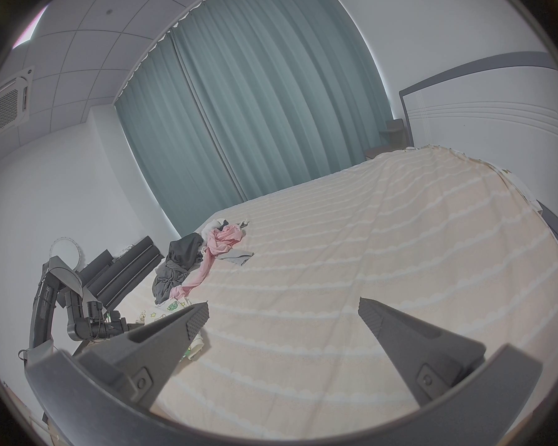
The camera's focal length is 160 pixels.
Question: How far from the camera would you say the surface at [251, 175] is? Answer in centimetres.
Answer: Around 170.3 centimetres.

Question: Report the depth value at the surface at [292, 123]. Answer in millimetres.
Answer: The depth is 1337 millimetres.

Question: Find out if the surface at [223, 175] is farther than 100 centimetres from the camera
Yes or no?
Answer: Yes.

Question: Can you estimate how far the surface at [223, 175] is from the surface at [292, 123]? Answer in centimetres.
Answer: Approximately 95.8 centimetres.

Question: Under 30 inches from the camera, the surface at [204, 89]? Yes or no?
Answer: No.

